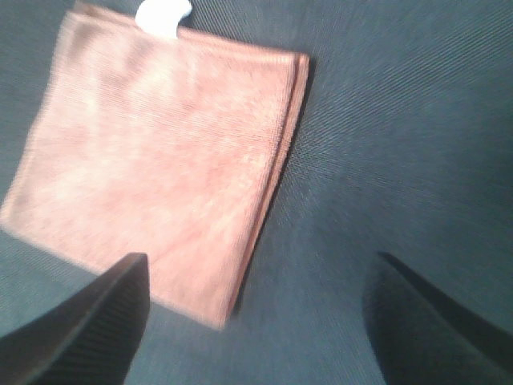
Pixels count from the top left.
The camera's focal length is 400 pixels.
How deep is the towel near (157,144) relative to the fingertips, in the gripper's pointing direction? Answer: Looks like 14.7cm.
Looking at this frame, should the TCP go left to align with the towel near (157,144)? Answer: yes
